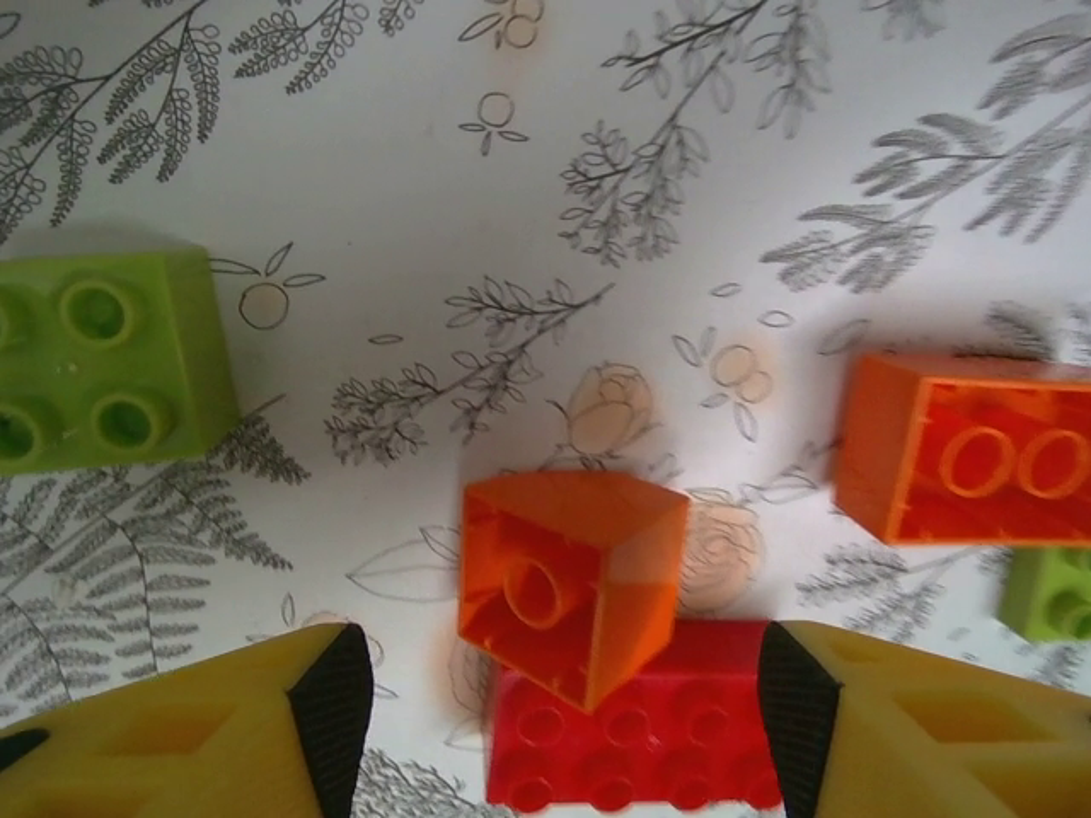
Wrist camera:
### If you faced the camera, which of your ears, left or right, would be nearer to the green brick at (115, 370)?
right

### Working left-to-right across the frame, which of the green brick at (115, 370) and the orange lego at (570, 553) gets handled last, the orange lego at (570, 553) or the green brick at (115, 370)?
the orange lego

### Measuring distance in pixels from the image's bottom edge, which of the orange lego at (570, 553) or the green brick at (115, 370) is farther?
the green brick

